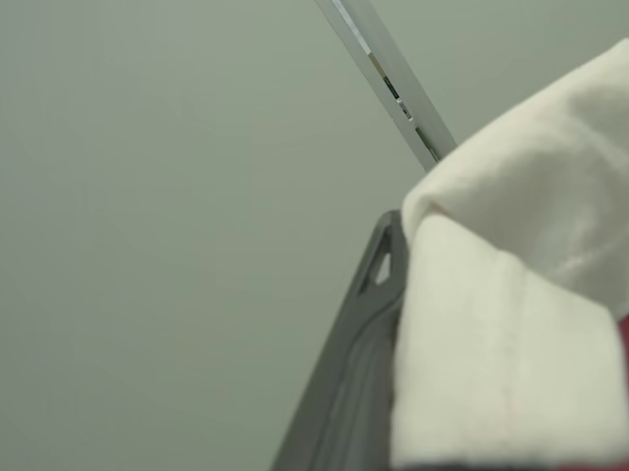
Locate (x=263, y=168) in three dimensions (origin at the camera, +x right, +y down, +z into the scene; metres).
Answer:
(-0.064, -0.090, 0.627)

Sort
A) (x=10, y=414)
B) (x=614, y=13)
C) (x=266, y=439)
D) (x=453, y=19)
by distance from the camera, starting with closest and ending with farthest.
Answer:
(x=10, y=414) < (x=266, y=439) < (x=453, y=19) < (x=614, y=13)

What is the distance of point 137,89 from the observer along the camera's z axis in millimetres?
578

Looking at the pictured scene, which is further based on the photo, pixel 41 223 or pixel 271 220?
pixel 271 220

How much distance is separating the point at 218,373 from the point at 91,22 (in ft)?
1.429

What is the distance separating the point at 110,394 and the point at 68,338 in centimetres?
7.5

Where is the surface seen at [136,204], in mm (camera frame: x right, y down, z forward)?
(-200, -35, 566)

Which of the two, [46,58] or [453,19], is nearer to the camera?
[46,58]

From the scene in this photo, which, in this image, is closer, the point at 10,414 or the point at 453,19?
the point at 10,414

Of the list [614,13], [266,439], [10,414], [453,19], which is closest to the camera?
[10,414]

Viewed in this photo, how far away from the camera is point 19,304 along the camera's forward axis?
0.516 meters

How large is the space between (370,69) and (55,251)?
47.9 cm

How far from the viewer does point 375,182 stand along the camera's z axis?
687 millimetres

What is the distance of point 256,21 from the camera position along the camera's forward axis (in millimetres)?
637

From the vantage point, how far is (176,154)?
0.587m

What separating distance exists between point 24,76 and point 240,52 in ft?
0.791

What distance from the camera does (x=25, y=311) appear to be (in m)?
0.517

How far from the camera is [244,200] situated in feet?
2.014

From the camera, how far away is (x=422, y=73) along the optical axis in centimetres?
72.5

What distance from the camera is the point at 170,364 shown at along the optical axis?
56.3cm

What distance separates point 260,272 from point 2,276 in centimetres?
26.6

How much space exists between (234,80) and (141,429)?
0.435 meters

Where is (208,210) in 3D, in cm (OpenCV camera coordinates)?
(-12.6, -3.1, 59.5)
